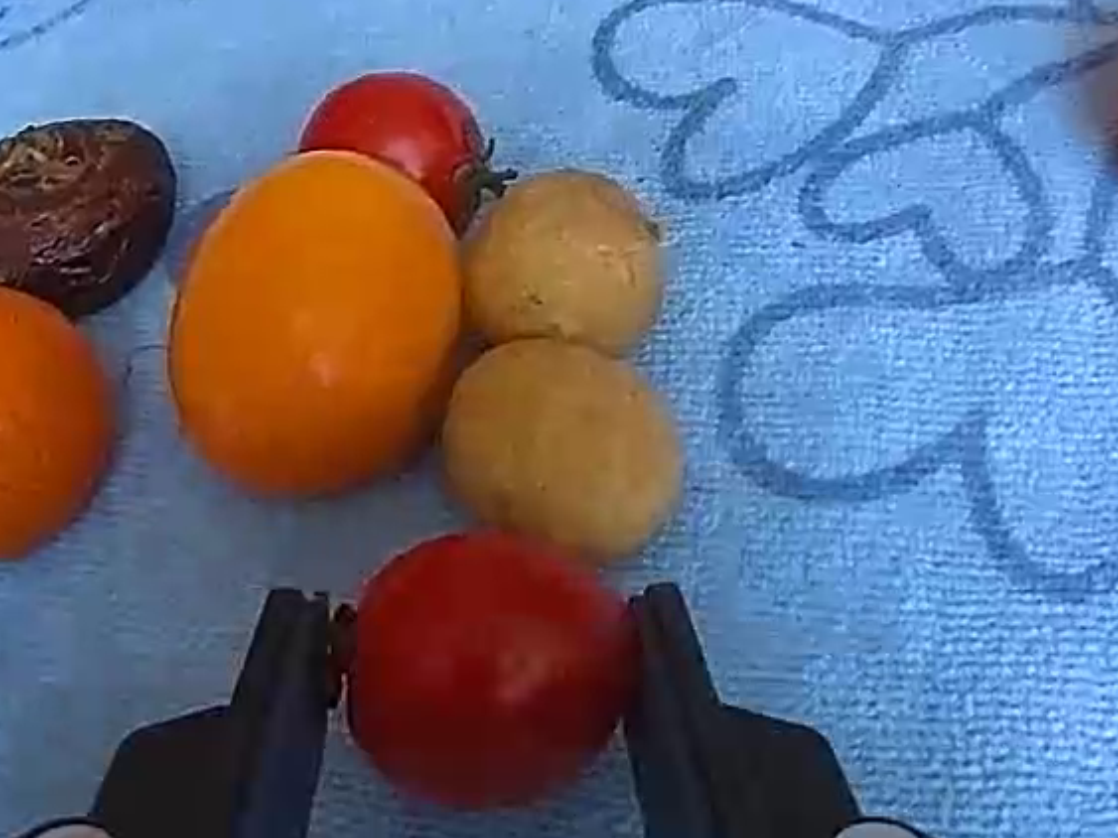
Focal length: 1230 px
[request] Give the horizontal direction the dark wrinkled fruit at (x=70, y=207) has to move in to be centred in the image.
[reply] right
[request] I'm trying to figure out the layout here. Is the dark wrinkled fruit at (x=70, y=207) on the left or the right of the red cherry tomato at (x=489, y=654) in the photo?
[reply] left
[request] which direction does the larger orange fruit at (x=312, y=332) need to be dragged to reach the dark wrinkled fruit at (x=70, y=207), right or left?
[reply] left
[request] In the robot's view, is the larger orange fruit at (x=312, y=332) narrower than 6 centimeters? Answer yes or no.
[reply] yes
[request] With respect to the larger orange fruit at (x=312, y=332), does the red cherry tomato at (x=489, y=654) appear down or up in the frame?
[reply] down
